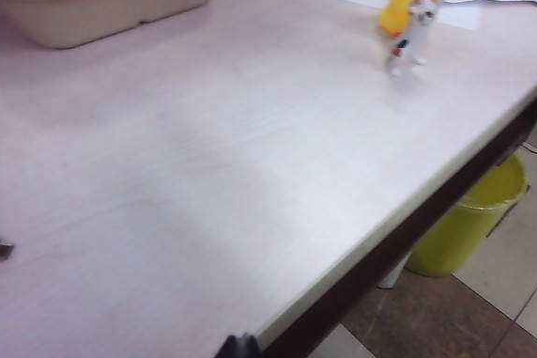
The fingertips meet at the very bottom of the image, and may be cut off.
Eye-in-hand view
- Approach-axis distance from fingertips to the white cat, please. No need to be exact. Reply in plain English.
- In the gripper's forward direction, the gap from the tips to the white cat measures 24 centimetres.
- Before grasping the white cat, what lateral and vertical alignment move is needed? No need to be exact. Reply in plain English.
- Getting the TCP in line with the white cat takes 10 centimetres right and 4 centimetres up.
